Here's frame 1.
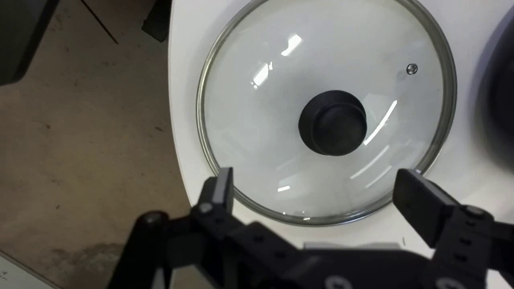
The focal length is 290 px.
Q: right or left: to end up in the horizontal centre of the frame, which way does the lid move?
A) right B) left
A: B
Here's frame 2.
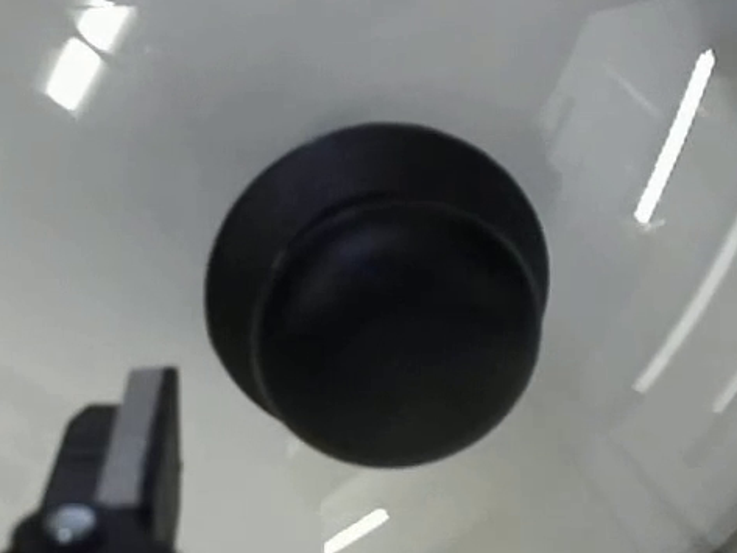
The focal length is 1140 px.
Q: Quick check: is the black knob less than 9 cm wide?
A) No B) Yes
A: B
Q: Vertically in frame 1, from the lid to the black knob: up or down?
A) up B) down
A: B
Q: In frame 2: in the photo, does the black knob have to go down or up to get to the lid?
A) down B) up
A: B
